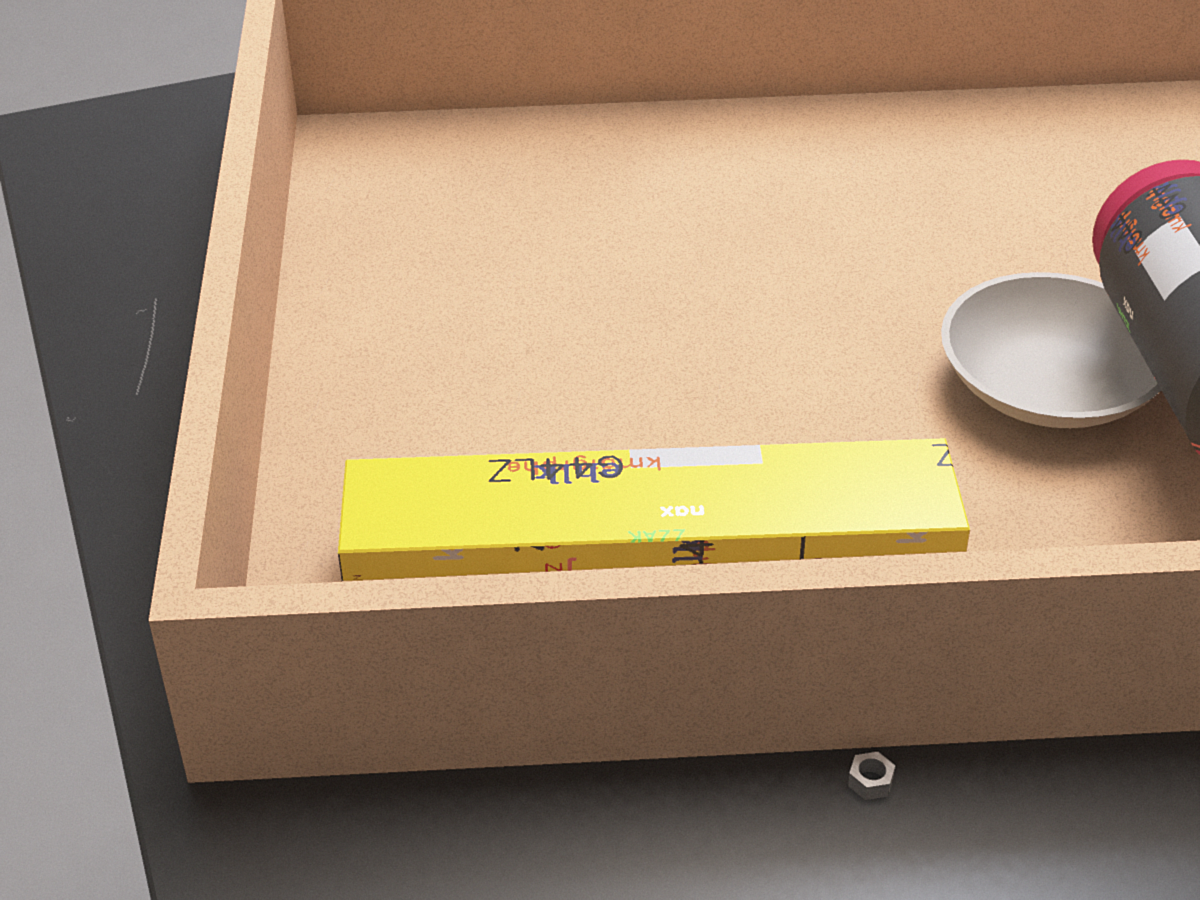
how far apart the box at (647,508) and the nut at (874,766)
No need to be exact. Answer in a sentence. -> They're about 113 millimetres apart.
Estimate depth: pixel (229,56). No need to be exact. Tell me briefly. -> Somewhere near 2355 millimetres.
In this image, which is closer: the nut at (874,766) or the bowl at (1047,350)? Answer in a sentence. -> It's the nut.
